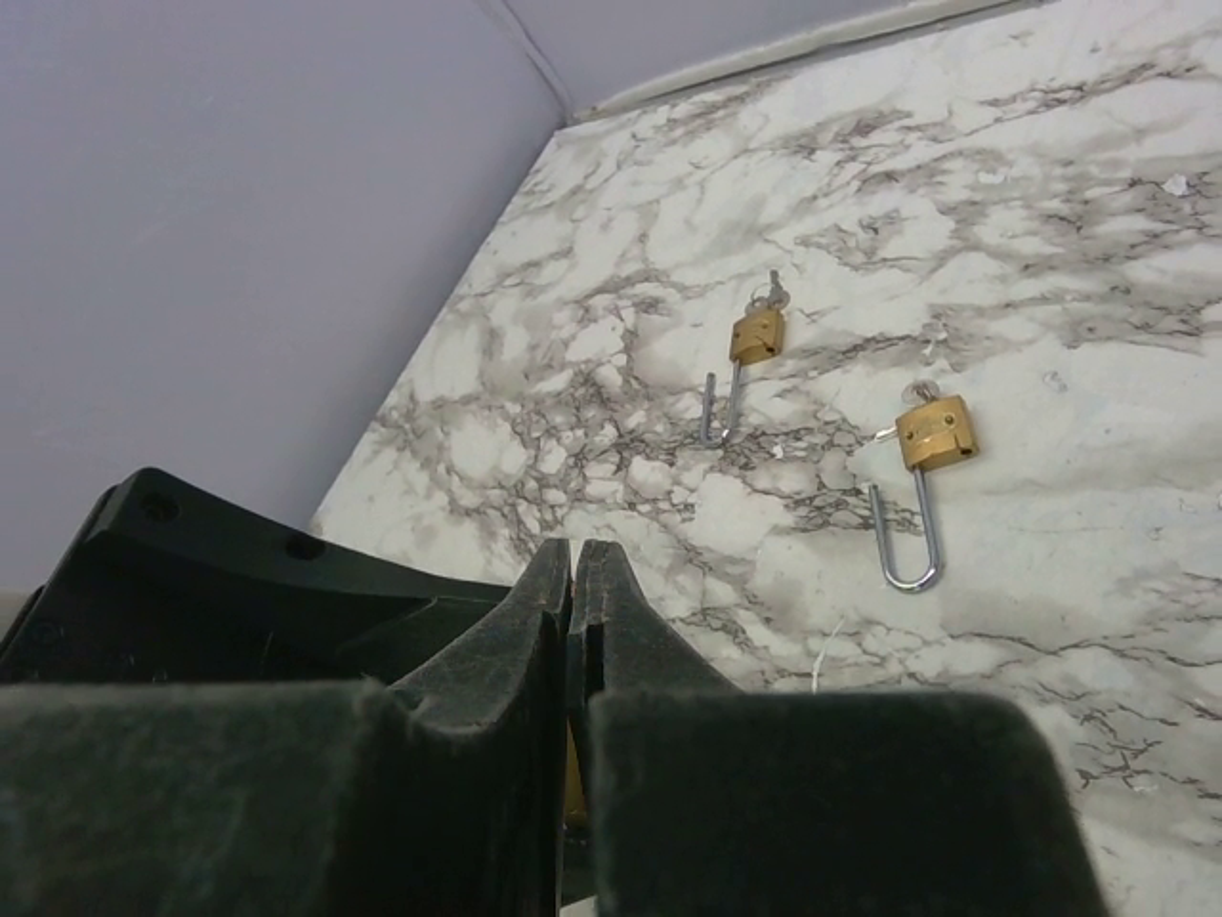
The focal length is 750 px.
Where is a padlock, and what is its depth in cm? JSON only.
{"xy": [936, 430], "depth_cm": 32.0}
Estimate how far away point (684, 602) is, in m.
0.376
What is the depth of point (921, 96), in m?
0.453
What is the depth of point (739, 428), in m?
0.410
